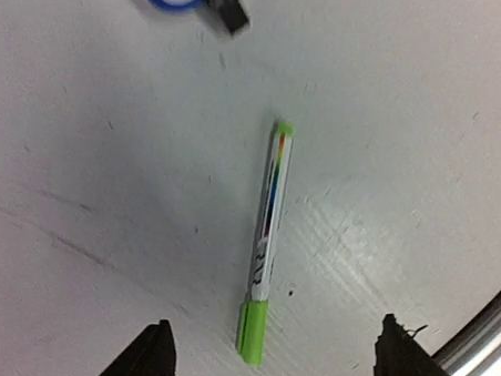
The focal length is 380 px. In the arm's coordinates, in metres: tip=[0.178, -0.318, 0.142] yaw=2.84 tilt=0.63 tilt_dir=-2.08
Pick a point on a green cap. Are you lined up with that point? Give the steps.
Green cap: at (252, 323)
Going straight down, the gripper lands at: (247, 268)
Offset right in the image ≈ 0.003 m
Offset up in the image ≈ -0.036 m
Image right, in the arm's axes = (cos(yaw), sin(yaw)) = (cos(2.84), sin(2.84)) = (-0.955, 0.297)
Image up, in the arm's axes = (-sin(yaw), cos(yaw)) = (-0.297, -0.955)
Move = offset right × image right + offset up × image up = 0.003 × (-0.955, 0.297) + (-0.036) × (-0.297, -0.955) = (0.008, 0.035) m
New position = tip + move = (0.178, -0.318) + (0.008, 0.035) = (0.186, -0.283) m
Distance to move = √(0.008² + 0.035²) = 0.036 m
Lined up (within 0.02 m)? 0.036 ≥ 0.02, so no
